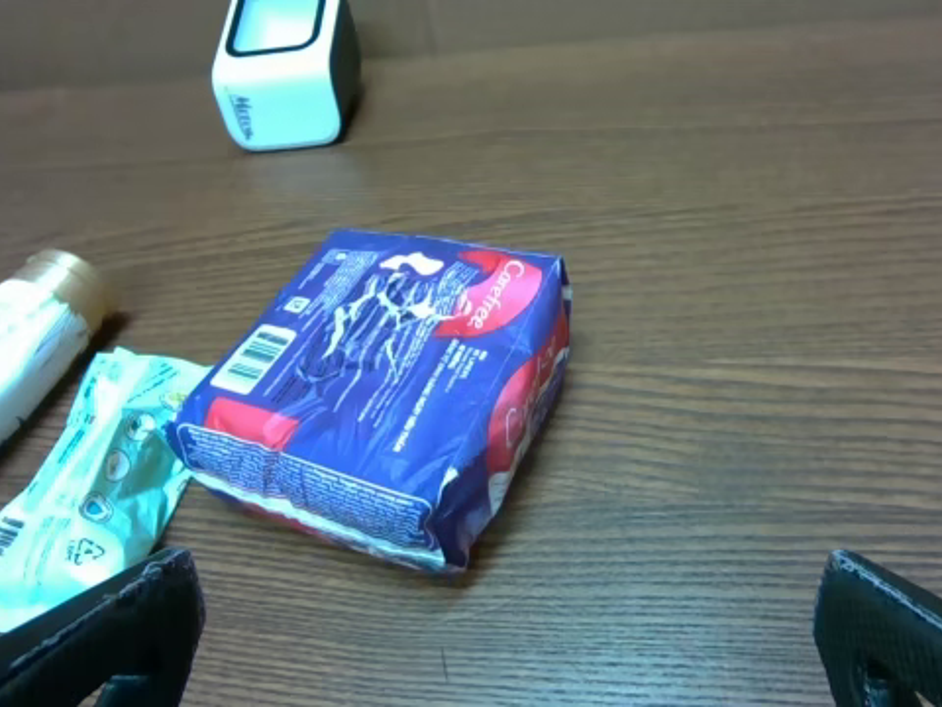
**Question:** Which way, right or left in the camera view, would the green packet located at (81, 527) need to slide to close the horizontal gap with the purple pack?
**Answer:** right

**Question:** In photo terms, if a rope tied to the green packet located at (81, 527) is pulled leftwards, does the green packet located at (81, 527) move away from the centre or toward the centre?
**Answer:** away from the centre

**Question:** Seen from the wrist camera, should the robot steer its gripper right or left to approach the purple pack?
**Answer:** left

